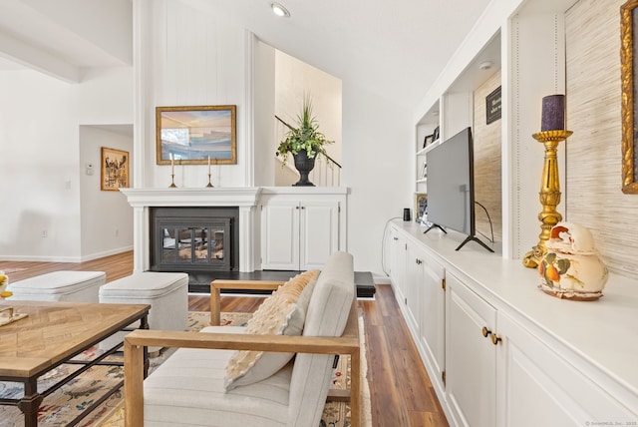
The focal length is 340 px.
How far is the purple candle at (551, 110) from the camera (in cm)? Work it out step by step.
Opposite edges: (553, 94), (553, 130)
Physical size ≈ 13.4 cm
Size in pixels = 130 - 94 = 36 px
Distance from the camera = focal length · physical size / size in pixels = 340 · 13.4 / 36 = 126.6 cm
